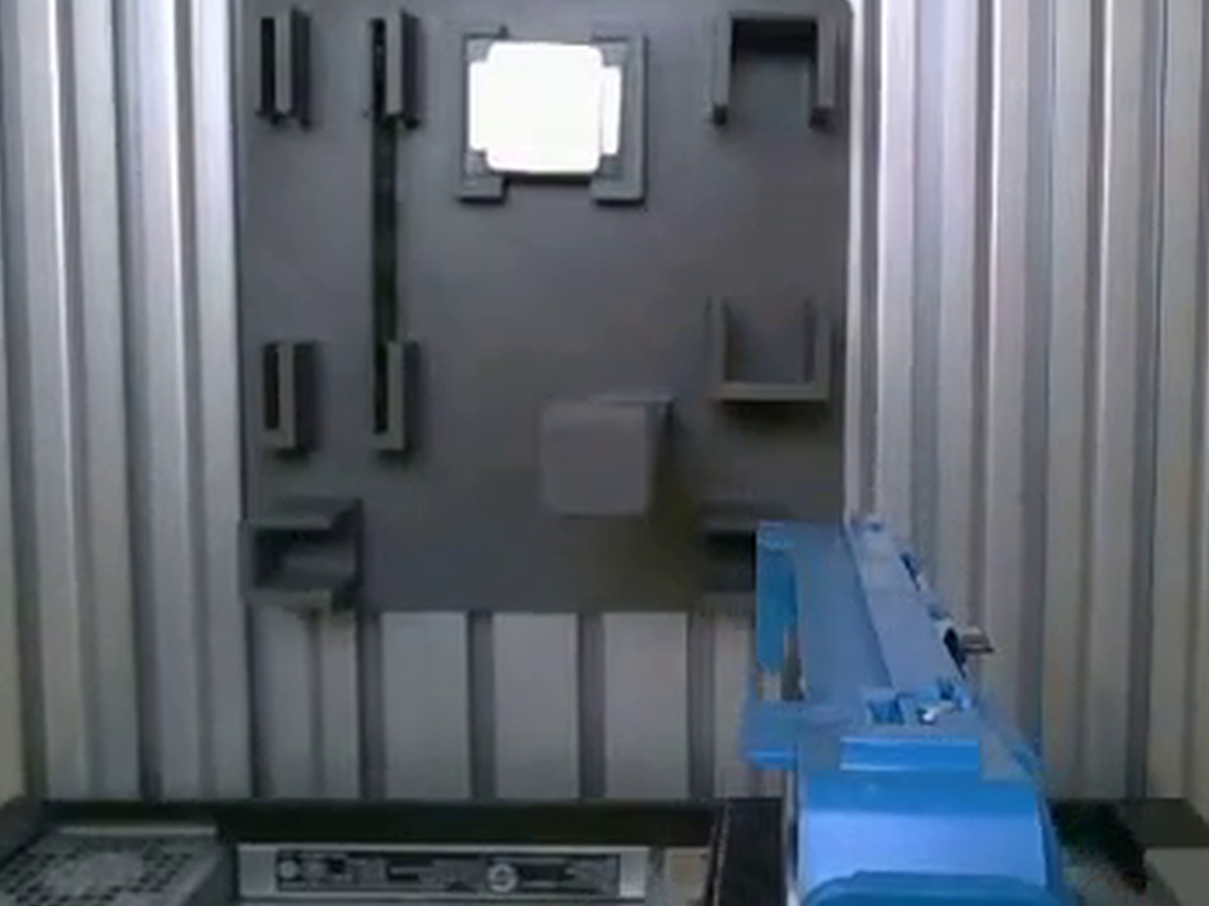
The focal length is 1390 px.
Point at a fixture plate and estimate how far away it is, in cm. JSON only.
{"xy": [426, 318], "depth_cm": 47.2}
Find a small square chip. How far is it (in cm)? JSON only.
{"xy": [545, 109], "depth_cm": 46.1}
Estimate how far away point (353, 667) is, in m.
0.48
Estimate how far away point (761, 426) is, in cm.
48.0
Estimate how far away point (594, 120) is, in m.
0.46
